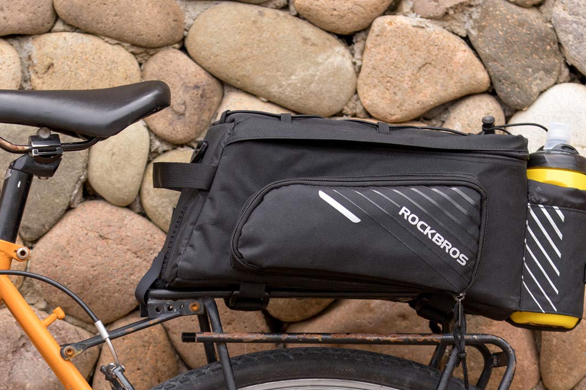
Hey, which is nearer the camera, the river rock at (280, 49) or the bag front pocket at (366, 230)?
the bag front pocket
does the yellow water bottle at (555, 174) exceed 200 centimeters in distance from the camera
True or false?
false
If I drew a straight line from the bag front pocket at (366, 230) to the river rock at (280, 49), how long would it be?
30.2 centimeters
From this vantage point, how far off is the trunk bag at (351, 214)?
112.6 centimeters
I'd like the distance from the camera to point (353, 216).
112.5 centimeters
